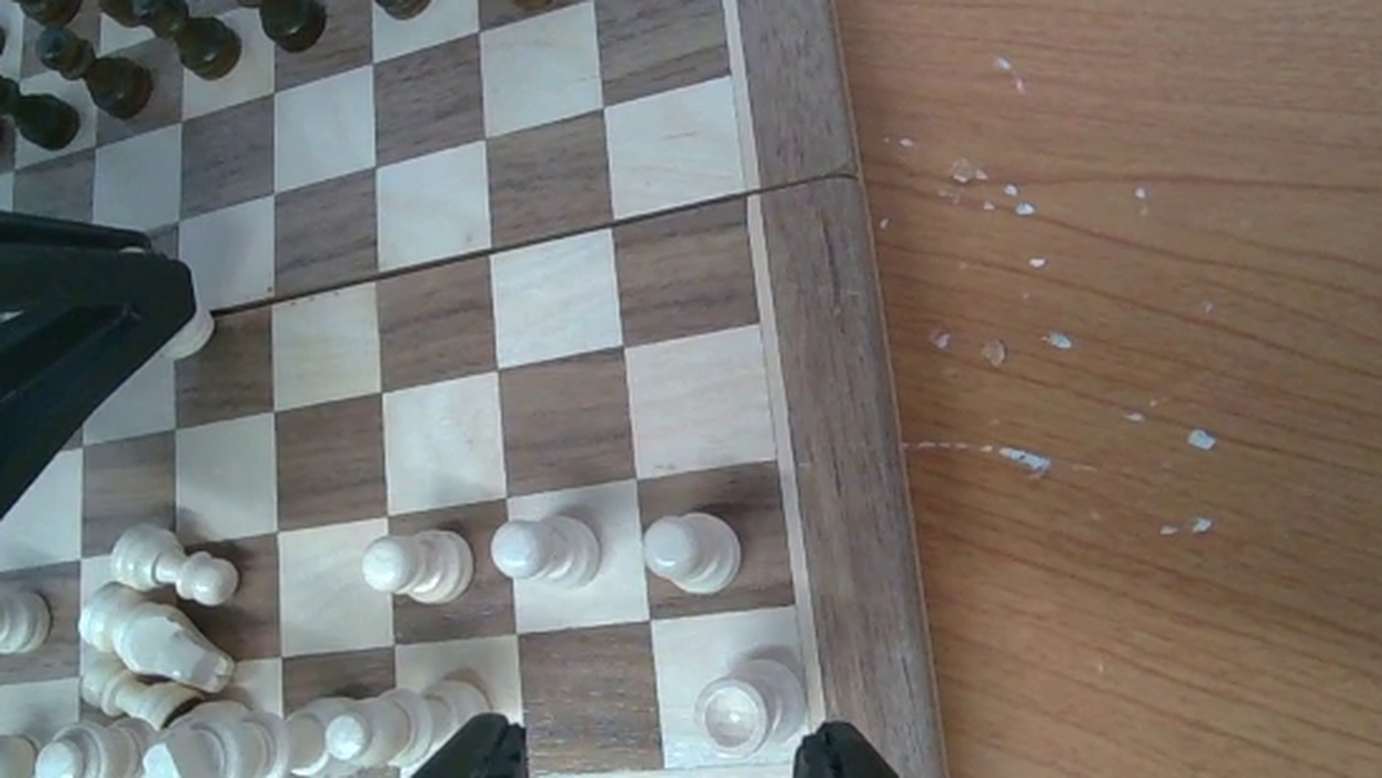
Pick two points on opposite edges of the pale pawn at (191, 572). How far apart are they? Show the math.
Real span ≈ 3.0 cm
Edges: (113, 547), (235, 587)
Span in the image = sqrt((235 - 113)^2 + (587 - 547)^2) = 128 px
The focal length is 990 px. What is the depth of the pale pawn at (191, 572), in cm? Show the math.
Distance from the camera = focal length * real span / span in the image = 990 * 3.0 / 128 = 23.2 cm
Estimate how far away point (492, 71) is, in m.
0.241
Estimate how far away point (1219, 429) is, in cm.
20.1
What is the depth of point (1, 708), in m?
0.254
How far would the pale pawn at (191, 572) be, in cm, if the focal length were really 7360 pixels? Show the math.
Distance from the camera = focal length * real span / span in the image = 7360 * 3.0 / 128 = 172.5 cm
